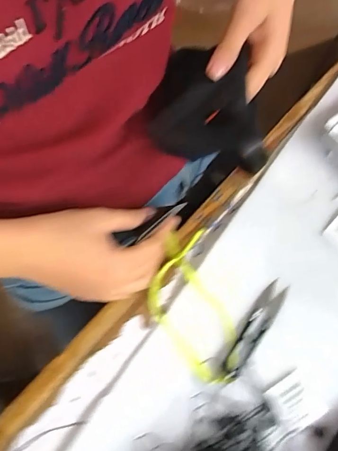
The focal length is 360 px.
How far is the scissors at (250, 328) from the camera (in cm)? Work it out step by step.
Edge pixels: (277, 282), (221, 369)
Actual span across the line of sight ≈ 9.8 cm
Span in the image = √((277 − 221)² + (369 − 282)²) = 103 px
Depth = focal length × actual span / span in the image = 360 × 9.8 / 103 = 34.3 cm
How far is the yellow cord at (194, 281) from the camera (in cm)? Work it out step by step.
Edge pixels: (170, 233), (215, 383)
Actual span across the line of sight ≈ 14.9 cm
Span in the image = √((215 − 170)² + (383 − 233)²) = 157 px
Depth = focal length × actual span / span in the image = 360 × 14.9 / 157 = 34.2 cm
